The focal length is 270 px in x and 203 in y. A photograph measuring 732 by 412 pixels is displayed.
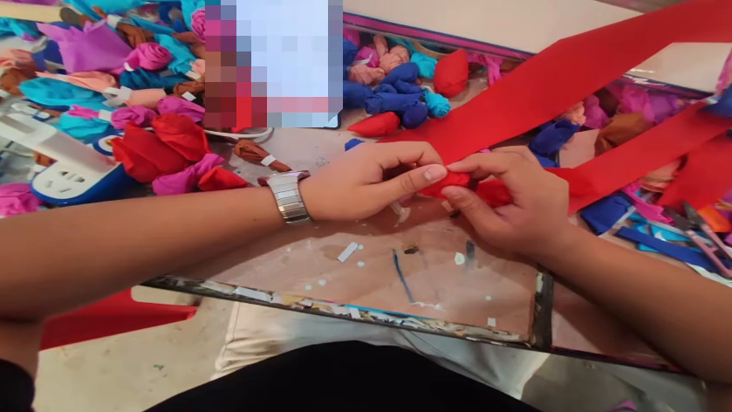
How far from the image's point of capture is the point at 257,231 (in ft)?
0.763

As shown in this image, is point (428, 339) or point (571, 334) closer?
point (571, 334)

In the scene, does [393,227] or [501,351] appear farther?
[501,351]

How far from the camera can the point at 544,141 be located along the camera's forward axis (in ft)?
0.970

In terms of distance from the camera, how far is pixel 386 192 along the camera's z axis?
0.694ft

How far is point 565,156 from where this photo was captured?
1.028 ft

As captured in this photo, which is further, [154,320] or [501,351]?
[154,320]

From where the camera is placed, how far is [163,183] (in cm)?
26.2

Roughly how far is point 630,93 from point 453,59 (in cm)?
23.2

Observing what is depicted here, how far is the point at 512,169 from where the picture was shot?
0.186 meters

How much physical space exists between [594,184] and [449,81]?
0.725 ft

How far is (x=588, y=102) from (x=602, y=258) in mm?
263

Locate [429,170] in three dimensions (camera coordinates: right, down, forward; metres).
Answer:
(0.048, -0.036, 0.206)

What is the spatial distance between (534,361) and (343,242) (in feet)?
1.497

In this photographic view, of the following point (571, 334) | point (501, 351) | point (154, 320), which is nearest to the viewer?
point (571, 334)

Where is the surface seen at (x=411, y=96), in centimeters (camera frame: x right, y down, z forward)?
(5.0, -15.3, 29.8)

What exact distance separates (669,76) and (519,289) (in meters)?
0.387

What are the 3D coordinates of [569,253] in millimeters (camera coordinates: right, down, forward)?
(171, 53, 218)

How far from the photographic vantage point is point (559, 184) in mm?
189

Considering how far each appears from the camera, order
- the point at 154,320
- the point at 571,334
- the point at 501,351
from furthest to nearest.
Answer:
the point at 154,320 > the point at 501,351 > the point at 571,334

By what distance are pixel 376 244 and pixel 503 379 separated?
38.7 centimetres

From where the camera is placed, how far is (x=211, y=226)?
0.703 feet

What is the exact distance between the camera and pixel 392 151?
219 millimetres
